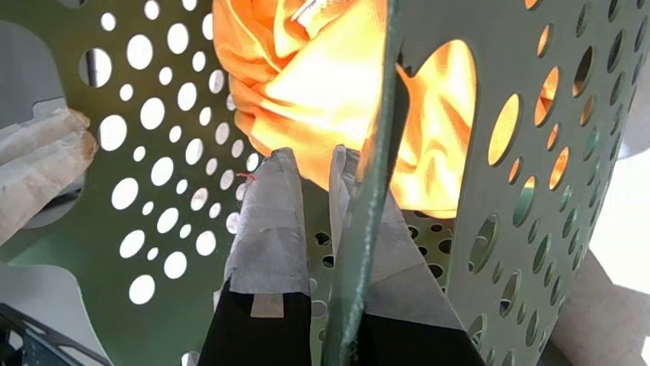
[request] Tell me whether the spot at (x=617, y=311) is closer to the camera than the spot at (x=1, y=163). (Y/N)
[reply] N
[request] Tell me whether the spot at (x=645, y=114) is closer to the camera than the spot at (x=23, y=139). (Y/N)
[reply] N
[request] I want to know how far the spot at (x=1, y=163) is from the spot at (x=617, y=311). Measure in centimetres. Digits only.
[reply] 66.2
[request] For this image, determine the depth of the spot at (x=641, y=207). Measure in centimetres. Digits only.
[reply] 57.6
